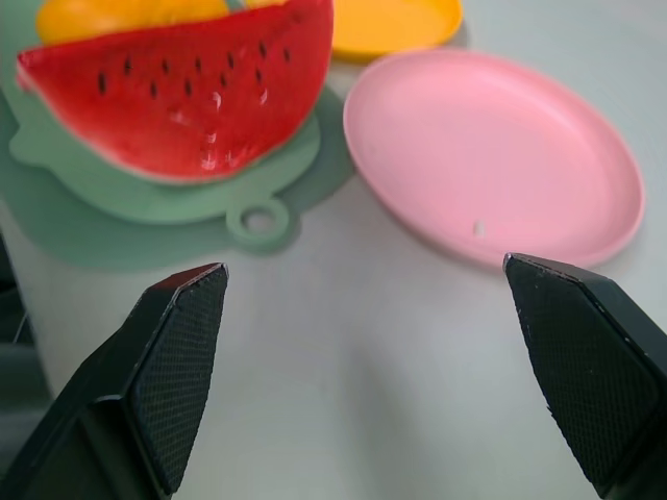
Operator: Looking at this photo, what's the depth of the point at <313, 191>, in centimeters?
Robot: ~24.8 cm
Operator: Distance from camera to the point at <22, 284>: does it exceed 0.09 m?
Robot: yes
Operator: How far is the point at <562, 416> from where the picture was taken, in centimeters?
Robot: ~7.7 cm
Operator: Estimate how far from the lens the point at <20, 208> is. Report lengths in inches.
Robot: ~8.6 in
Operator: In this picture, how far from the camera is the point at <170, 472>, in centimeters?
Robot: ~6.7 cm
